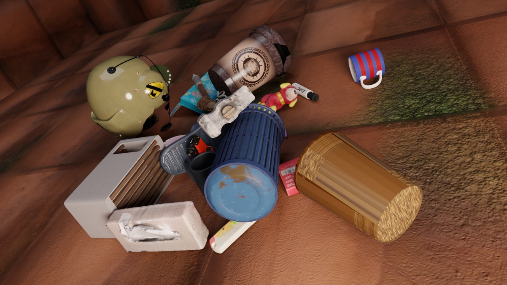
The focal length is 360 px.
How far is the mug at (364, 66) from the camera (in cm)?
97.5
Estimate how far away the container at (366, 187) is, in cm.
59.4
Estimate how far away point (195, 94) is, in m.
1.20
